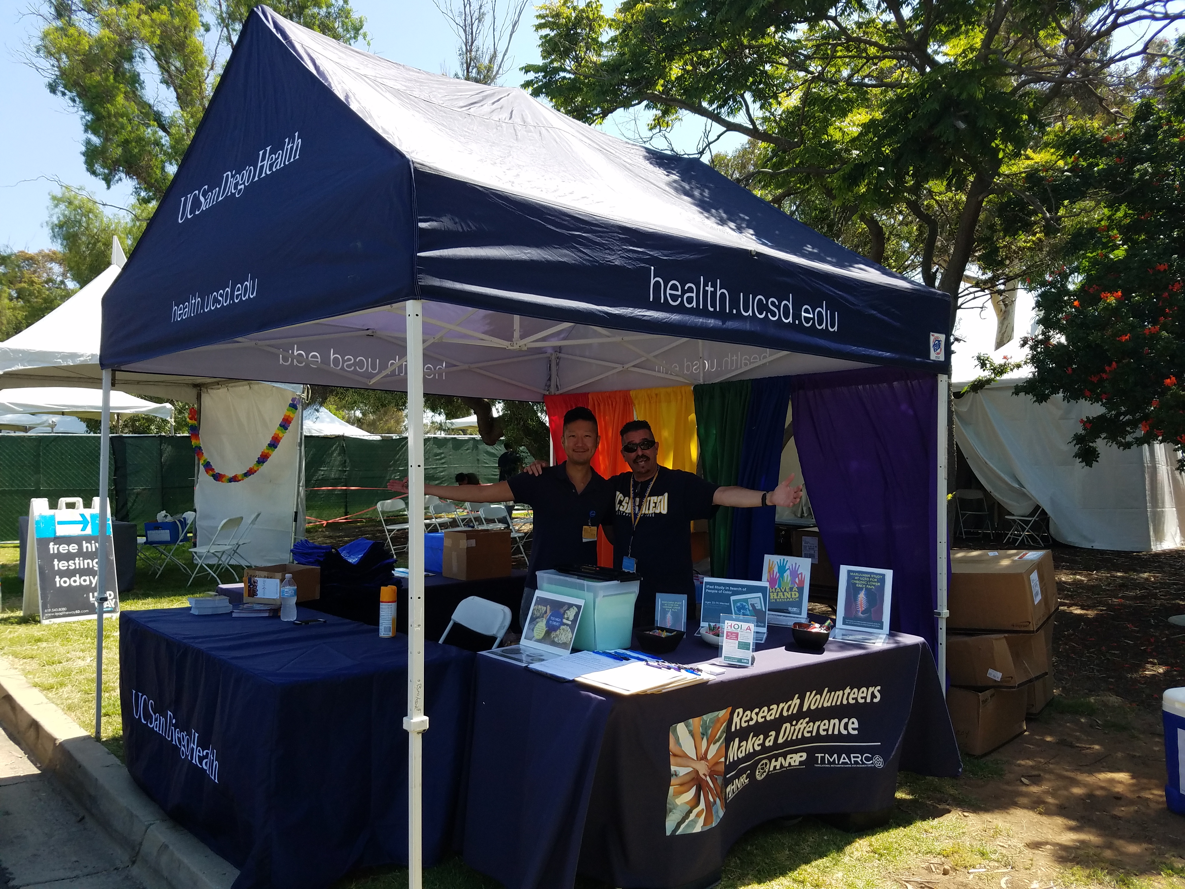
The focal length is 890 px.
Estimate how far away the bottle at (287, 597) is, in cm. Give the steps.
Endpoints: (288, 573), (288, 621)
Actual span ≈ 21.5 cm
Apparent span = 621 - 573 = 48 px
Depth = focal length · actual span / apparent span = 890 · 21.5 / 48 = 398.6 cm
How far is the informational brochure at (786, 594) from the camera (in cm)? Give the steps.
Endpoints: (786, 556), (786, 625)
Actual span ≈ 30.2 cm
Apparent span = 625 - 556 = 69 px
Depth = focal length · actual span / apparent span = 890 · 30.2 / 69 = 389.5 cm
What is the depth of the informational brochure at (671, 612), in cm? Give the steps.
Endpoints: (671, 593), (671, 629)
Actual span ≈ 14.2 cm
Apparent span = 629 - 593 = 36 px
Depth = focal length · actual span / apparent span = 890 · 14.2 / 36 = 351.1 cm
